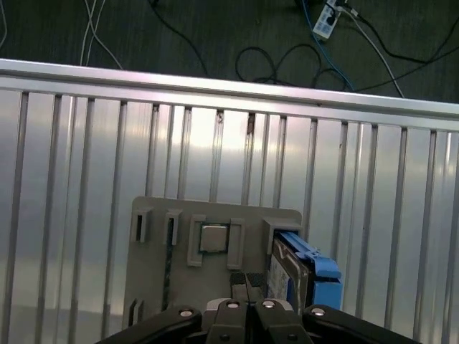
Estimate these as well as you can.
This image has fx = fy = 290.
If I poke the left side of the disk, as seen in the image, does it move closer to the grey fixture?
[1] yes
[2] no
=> 2
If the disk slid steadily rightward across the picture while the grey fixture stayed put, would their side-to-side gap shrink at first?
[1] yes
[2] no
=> 2
